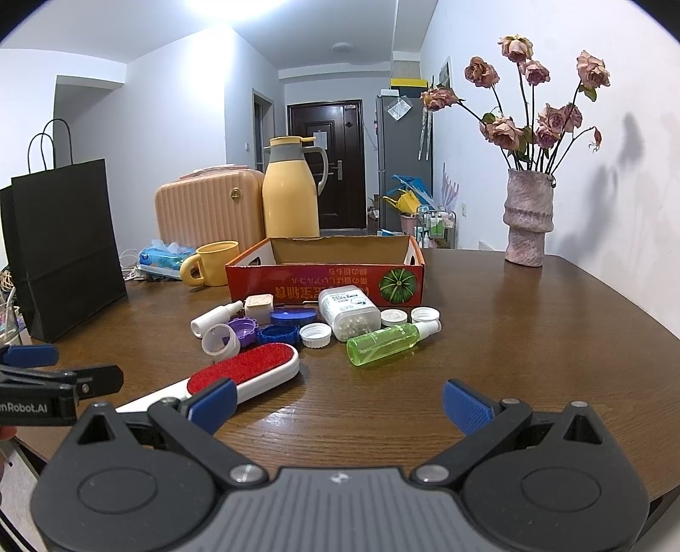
farther from lens, pixel [190, 119] or the brush at [245, 372] = pixel [190, 119]
excess range of pixel [262, 63] relative to the green bottle at [389, 342] = 2.86 metres
viewer distance to pixel [254, 112] = 3.40 metres
